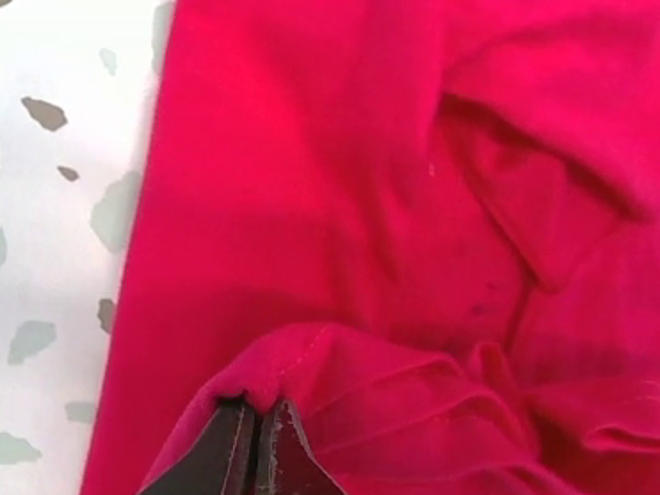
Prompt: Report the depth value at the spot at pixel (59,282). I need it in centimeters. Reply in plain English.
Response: Seen from the camera, the spot at pixel (59,282) lies at a depth of 18 centimeters.

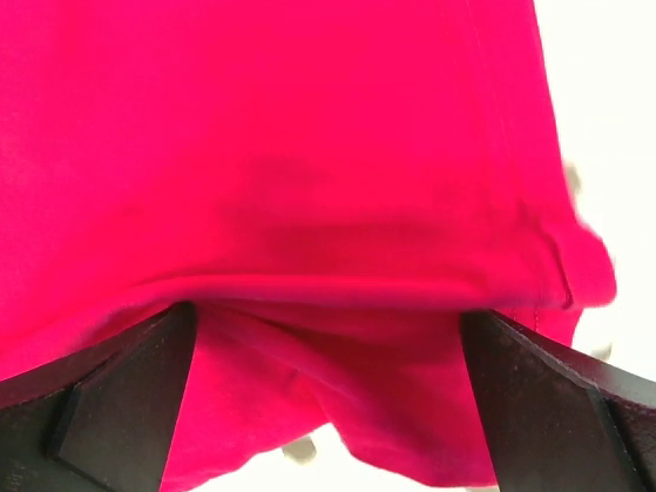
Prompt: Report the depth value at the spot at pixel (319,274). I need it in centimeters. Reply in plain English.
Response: Seen from the camera, the spot at pixel (319,274) lies at a depth of 19 centimeters.

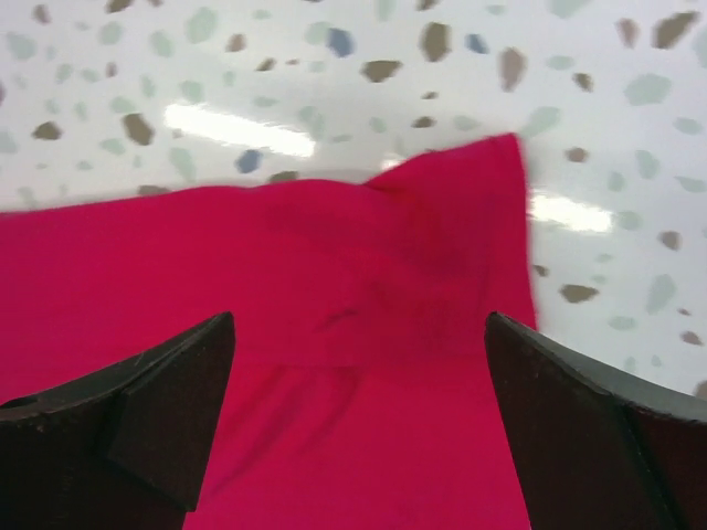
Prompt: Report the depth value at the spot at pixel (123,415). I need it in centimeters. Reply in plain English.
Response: Seen from the camera, the spot at pixel (123,415) lies at a depth of 8 centimeters.

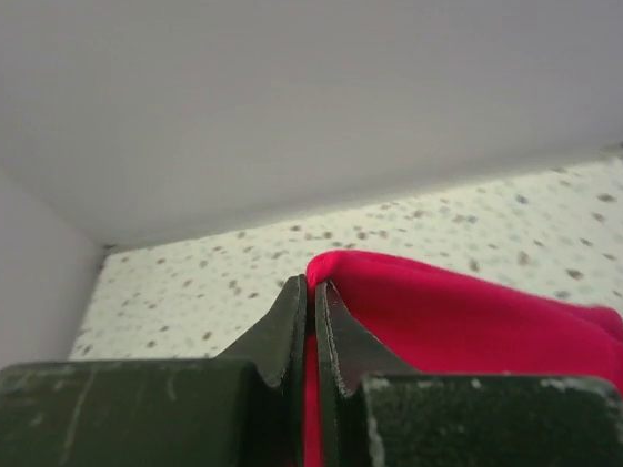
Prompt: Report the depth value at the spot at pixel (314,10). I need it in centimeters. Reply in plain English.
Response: Seen from the camera, the spot at pixel (314,10) lies at a depth of 58 centimeters.

